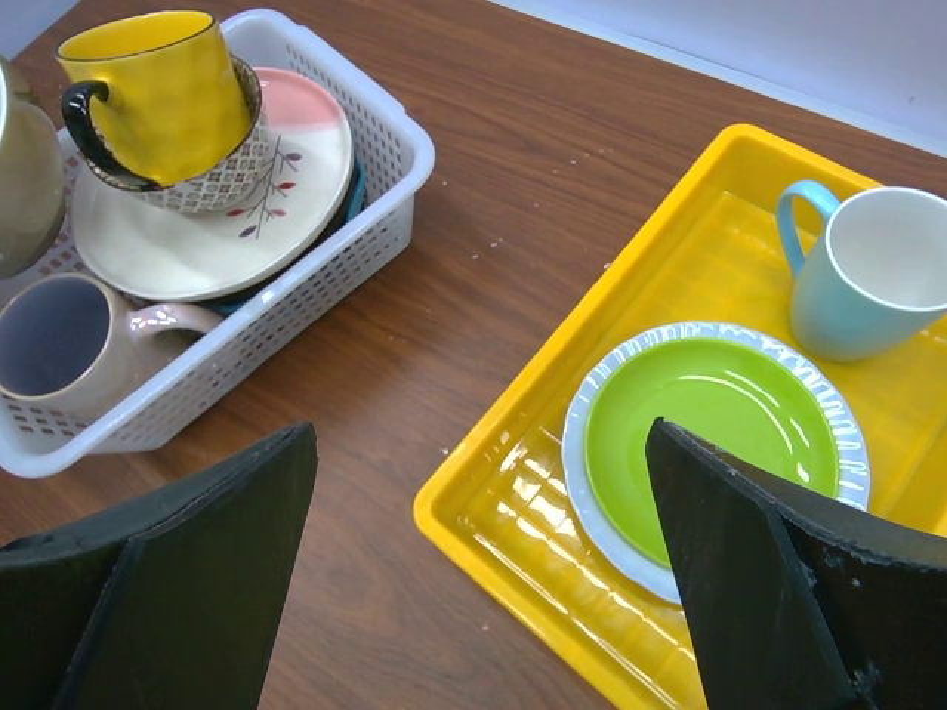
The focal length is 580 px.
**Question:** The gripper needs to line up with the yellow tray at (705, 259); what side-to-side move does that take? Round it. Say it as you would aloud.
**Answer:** Seven inches to the right

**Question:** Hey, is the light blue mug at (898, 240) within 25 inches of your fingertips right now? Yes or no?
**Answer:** Yes

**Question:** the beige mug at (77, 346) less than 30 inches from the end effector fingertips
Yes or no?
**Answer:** Yes

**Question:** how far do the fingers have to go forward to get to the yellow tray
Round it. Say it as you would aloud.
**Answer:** Eleven inches

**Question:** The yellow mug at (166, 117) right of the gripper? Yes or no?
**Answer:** No

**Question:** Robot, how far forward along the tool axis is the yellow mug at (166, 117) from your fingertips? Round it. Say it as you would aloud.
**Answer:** Nine inches

